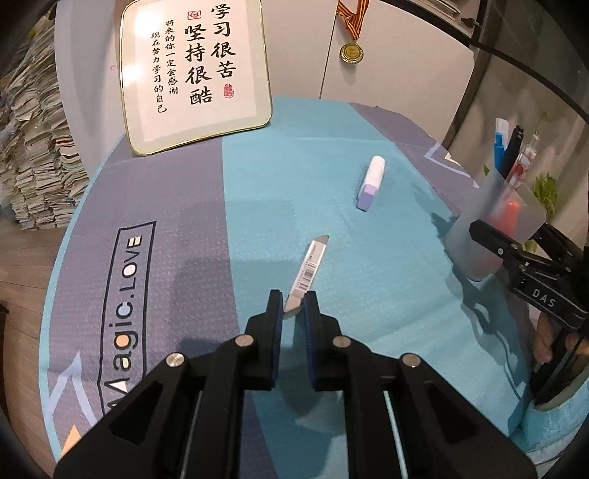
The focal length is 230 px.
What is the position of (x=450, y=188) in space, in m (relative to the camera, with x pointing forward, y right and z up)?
(0.266, 0.225, 0.077)

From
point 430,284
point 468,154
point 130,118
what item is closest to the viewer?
point 430,284

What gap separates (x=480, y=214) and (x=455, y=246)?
1.69 inches

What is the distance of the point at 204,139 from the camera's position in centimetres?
24.8

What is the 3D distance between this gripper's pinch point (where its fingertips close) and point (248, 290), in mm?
33

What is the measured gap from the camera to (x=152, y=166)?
8.14 inches

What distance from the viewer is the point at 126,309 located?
0.383 feet

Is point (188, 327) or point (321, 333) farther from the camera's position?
point (188, 327)

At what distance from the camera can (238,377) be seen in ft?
0.208

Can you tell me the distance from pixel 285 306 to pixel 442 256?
15.9 centimetres

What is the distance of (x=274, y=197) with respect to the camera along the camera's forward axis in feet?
0.652

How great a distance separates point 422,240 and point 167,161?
0.927 ft

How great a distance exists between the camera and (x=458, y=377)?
113 millimetres

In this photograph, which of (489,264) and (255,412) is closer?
(255,412)

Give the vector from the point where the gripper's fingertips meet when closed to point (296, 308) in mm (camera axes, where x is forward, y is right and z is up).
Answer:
(1, 1, -6)

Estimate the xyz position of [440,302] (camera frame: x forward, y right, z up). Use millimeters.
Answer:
(152, 119, -51)

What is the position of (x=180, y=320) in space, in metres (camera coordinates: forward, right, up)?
(0.122, -0.072, -0.050)

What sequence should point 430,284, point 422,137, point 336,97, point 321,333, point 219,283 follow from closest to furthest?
1. point 321,333
2. point 219,283
3. point 430,284
4. point 422,137
5. point 336,97

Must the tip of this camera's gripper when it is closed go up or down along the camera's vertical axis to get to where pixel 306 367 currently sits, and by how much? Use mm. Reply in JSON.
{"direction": "down", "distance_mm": 38}

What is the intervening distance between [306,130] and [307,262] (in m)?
0.216

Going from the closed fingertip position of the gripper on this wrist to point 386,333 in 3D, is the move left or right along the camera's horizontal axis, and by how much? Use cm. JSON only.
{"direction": "right", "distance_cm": 6.2}

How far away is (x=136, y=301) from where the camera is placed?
0.122 metres

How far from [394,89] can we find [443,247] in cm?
60.8

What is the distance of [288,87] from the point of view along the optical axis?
0.513 m

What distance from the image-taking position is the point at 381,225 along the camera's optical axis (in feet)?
0.643

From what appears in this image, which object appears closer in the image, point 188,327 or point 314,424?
point 314,424

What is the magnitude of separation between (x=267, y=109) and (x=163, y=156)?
14.9 centimetres
